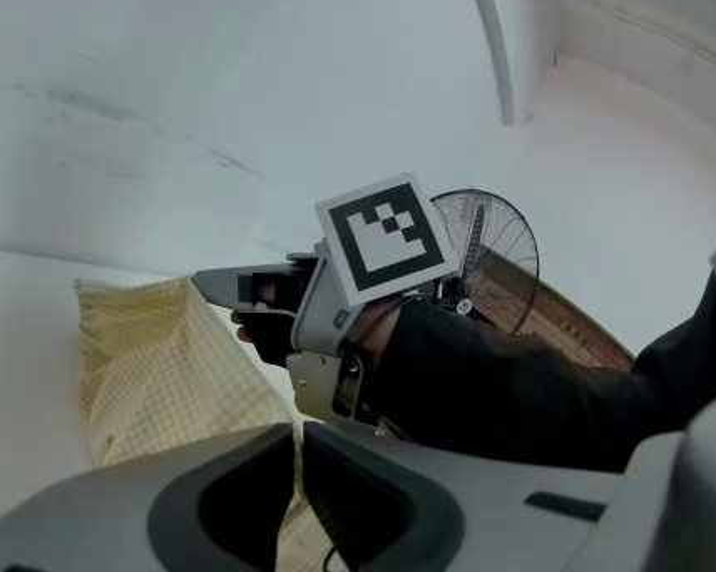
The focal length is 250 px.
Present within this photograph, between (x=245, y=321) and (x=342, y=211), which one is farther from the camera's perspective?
(x=245, y=321)

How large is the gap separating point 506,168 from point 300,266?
5.855 ft

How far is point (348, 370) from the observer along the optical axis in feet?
0.56

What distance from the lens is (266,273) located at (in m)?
0.16

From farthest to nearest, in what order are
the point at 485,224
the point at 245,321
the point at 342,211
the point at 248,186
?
the point at 485,224
the point at 248,186
the point at 245,321
the point at 342,211

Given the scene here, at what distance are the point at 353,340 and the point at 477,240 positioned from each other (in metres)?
0.89

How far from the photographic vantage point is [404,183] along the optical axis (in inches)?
5.74

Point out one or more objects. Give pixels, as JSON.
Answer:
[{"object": "pale yellow checked pants", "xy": [151, 372]}, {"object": "dark sleeve", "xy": [511, 378]}]

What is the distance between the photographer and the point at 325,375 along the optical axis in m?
0.16

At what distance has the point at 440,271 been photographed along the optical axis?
0.456 ft

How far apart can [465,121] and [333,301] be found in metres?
1.33

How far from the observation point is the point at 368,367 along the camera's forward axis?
0.17m

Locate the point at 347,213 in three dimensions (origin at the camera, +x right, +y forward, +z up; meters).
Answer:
(-0.005, 0.143, 0.042)

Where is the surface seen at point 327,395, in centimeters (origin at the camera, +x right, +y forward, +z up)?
(-1.9, 16.4, -7.6)

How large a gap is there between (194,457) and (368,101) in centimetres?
81.7

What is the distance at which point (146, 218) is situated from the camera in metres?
0.38

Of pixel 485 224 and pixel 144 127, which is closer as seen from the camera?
pixel 144 127

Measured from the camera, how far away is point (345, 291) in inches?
5.38
